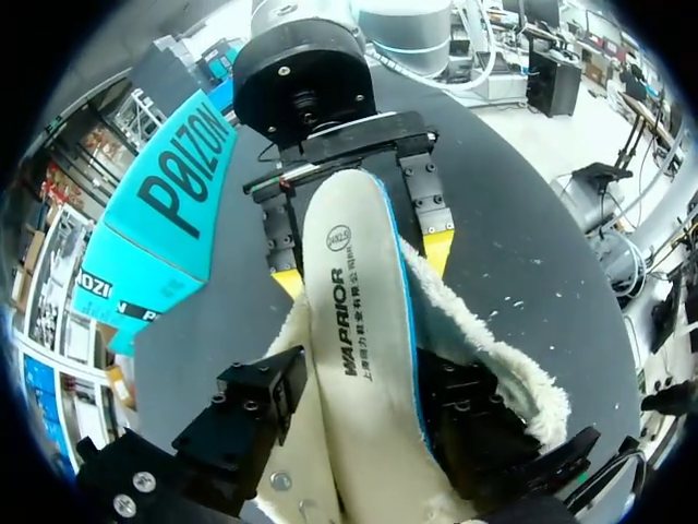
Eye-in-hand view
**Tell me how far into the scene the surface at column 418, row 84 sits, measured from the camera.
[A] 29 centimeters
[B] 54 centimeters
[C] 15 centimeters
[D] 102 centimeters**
A

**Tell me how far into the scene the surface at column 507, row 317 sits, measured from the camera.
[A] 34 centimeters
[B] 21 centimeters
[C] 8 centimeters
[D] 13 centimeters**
D

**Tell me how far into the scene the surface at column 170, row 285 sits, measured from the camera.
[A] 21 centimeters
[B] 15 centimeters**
A

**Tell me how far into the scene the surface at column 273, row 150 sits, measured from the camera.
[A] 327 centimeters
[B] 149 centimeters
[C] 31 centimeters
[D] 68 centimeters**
C

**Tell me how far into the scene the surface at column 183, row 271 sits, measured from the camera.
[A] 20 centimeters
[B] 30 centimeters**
A

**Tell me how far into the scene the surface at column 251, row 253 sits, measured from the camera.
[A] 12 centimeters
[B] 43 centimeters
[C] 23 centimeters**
C

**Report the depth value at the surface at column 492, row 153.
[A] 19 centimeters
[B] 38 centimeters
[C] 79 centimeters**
A

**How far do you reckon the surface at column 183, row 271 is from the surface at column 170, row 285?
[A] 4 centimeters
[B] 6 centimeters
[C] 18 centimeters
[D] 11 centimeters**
A

